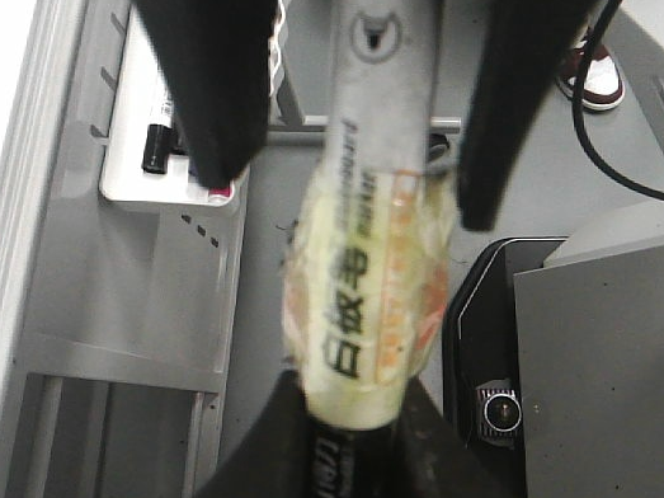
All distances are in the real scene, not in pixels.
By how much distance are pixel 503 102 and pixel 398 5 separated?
0.020 m

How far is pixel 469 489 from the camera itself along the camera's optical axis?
0.251 ft

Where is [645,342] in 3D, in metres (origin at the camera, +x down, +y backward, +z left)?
(0.085, -0.564, -0.284)

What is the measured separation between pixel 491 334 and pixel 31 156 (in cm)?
74.9

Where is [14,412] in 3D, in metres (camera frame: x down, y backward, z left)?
(0.064, -0.252, 0.124)

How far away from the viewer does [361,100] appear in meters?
0.084

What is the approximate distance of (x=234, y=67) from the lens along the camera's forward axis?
0.283 feet

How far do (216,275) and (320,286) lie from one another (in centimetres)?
56.7

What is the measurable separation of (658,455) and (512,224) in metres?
0.583

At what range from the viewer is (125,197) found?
401 millimetres

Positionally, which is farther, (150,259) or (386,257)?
(150,259)

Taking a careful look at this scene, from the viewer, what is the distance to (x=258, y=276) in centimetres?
110.1

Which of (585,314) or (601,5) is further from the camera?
(585,314)

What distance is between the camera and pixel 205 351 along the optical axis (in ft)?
2.000

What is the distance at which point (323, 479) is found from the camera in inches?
3.94

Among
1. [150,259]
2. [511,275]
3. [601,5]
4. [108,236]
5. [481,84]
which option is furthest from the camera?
[511,275]

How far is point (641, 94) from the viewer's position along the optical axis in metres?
0.409

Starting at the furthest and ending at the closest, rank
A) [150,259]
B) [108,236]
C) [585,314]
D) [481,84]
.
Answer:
[585,314]
[150,259]
[108,236]
[481,84]

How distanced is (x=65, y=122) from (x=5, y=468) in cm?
14.0

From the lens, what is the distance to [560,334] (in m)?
0.721

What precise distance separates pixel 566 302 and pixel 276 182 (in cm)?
60.2

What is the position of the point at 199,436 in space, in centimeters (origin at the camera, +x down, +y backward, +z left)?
(18.1, -61.4, 12.7)

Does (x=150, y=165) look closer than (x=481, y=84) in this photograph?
No
